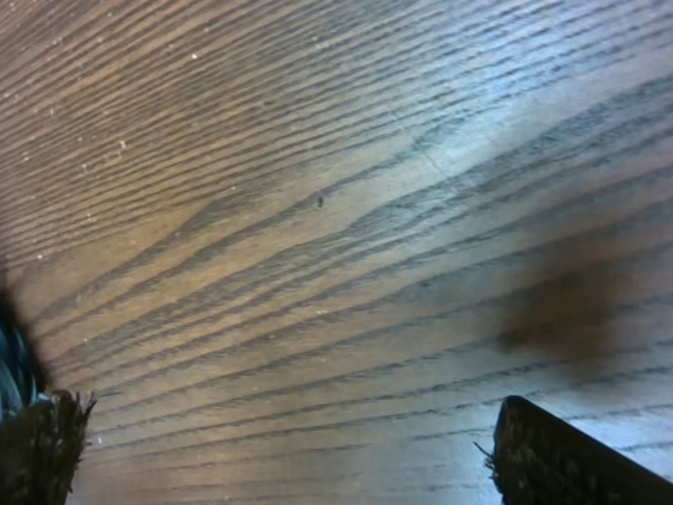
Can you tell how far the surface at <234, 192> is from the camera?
14.6 cm
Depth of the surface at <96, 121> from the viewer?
16.2 cm
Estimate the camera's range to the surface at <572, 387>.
12.2 cm
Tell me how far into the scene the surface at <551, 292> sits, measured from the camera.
12.0 cm
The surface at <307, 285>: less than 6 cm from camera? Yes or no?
No
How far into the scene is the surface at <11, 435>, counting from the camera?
6.7 cm
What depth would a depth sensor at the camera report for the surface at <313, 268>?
14.1 cm
